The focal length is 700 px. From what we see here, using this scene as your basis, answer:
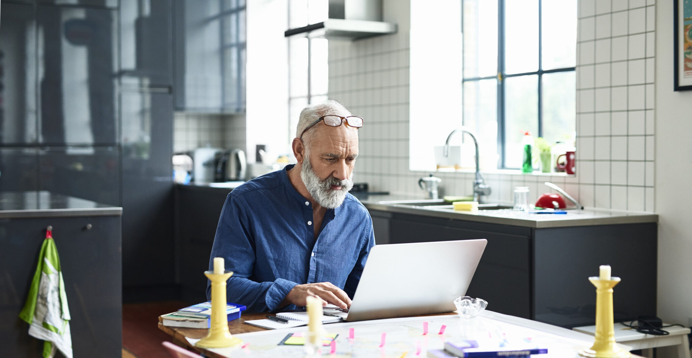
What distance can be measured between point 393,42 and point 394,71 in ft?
0.61

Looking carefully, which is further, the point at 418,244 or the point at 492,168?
the point at 492,168

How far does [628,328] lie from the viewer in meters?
2.77

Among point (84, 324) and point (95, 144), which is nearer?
point (84, 324)

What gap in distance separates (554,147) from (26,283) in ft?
8.28

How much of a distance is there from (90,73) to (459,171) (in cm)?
275

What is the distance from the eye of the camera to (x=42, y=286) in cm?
287

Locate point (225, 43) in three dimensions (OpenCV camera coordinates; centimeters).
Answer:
(-95, -107, 555)

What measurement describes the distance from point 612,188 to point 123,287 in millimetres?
3631

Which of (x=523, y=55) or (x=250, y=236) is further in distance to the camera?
(x=523, y=55)

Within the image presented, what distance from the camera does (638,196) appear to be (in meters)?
3.03

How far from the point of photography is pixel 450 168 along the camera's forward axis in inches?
163

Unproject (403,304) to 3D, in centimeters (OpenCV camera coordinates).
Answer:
(14, 31, 173)

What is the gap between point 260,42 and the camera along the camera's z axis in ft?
19.1

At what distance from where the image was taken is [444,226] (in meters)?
3.25

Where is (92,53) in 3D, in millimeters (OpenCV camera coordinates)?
(-1801, -895, 5012)

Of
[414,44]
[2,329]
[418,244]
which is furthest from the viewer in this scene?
[414,44]

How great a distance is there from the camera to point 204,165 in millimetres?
5930

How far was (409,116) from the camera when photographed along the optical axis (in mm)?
4344

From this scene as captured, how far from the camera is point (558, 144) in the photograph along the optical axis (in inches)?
140

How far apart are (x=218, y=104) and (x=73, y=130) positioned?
1.12 m

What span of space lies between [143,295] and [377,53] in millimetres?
2546

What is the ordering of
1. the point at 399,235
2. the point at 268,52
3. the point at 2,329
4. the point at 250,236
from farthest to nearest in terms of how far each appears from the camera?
the point at 268,52 → the point at 399,235 → the point at 2,329 → the point at 250,236
